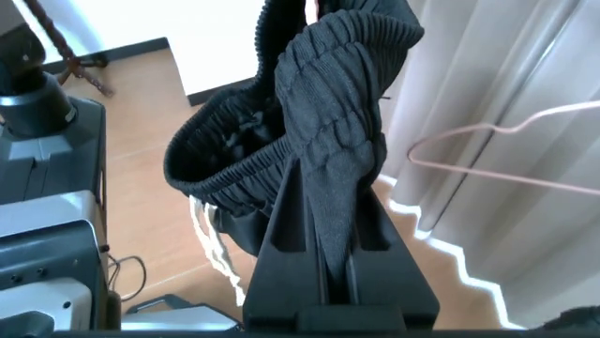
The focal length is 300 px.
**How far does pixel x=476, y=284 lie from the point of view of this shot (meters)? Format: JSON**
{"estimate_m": 1.271}

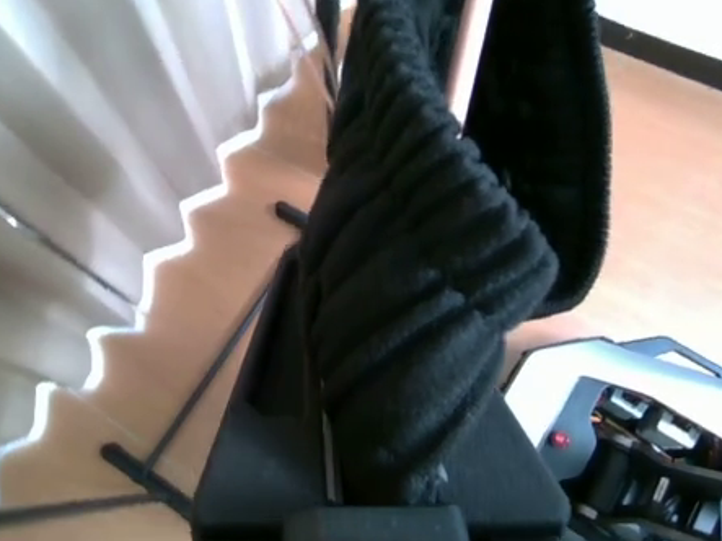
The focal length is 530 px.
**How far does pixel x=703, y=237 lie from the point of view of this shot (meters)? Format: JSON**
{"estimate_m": 1.480}

